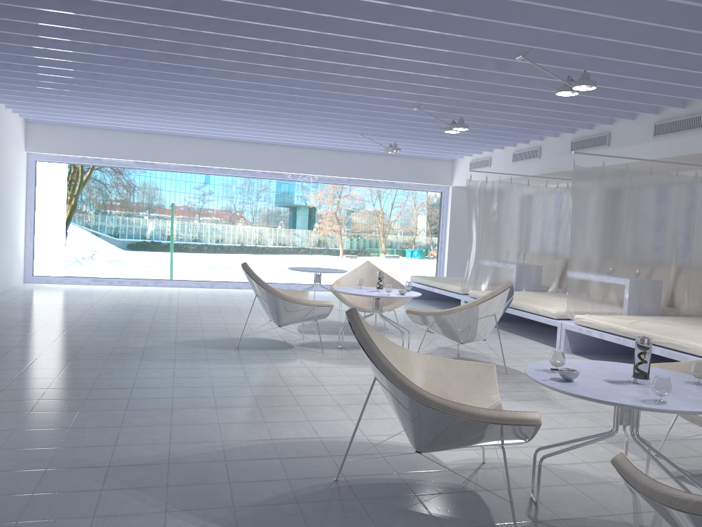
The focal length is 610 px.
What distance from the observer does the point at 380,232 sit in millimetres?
12594

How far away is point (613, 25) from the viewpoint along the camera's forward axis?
4047mm

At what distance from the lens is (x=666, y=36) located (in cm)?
416

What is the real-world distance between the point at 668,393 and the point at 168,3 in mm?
3631

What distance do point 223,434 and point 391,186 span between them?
26.8 ft

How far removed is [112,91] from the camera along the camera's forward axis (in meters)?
6.81

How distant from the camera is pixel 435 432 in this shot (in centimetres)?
229

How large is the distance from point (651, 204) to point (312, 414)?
448 cm

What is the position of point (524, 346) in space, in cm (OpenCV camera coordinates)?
(179, 85, 628)

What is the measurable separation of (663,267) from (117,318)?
5830 mm

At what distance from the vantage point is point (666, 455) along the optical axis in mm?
3205

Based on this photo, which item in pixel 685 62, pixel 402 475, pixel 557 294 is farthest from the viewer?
pixel 557 294

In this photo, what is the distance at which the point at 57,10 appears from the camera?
4.10 metres

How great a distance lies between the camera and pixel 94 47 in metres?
5.13

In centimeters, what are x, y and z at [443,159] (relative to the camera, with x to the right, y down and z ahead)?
(167, -187, 1092)

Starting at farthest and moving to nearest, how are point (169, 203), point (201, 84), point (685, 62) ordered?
point (169, 203) > point (201, 84) > point (685, 62)

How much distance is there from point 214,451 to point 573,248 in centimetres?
434

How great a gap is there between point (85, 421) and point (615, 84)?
4877mm

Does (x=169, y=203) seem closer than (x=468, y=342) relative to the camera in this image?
No

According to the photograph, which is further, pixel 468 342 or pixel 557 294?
pixel 557 294

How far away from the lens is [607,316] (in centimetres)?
586

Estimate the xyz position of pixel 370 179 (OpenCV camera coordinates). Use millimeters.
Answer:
(341, -1466, 10613)

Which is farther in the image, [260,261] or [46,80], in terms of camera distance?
[260,261]
